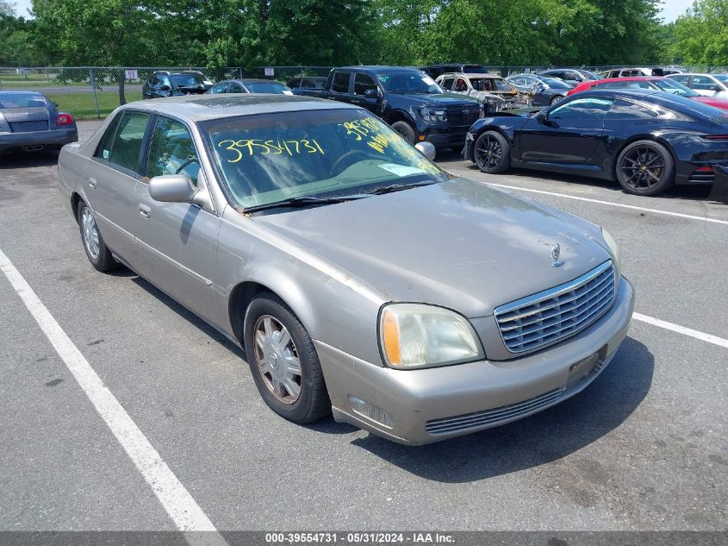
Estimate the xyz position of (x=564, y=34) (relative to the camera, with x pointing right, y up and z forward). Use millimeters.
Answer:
(15023, 17860, 47219)

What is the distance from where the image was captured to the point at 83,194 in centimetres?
556

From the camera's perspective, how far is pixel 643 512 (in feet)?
8.73

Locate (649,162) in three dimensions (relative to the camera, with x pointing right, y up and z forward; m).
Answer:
(3.98, 1.54, 8.80)

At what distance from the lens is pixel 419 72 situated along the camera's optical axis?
13867 mm

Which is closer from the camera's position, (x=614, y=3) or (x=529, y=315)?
(x=529, y=315)

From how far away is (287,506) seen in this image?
2.76 m

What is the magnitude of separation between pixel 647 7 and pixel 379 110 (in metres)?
51.3

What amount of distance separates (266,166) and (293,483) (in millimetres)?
1902

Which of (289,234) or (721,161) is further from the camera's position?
(721,161)

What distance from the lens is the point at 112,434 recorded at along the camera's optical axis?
10.9 feet

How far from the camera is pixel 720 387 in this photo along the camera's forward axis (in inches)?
142

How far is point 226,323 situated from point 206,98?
1966mm

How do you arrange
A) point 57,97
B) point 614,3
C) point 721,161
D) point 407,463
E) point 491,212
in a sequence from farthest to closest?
point 614,3
point 57,97
point 721,161
point 491,212
point 407,463

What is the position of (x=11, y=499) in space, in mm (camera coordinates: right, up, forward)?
(-1578, -1015, 2826)

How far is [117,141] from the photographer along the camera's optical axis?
16.8 ft

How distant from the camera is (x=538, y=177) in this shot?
10.6 meters

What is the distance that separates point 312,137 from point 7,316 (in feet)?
9.25

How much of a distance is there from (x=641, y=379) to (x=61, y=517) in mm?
3145

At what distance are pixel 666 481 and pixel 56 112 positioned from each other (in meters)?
12.6

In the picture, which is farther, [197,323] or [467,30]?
[467,30]

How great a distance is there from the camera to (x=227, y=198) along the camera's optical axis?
3.68m

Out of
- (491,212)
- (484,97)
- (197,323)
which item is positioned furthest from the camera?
(484,97)
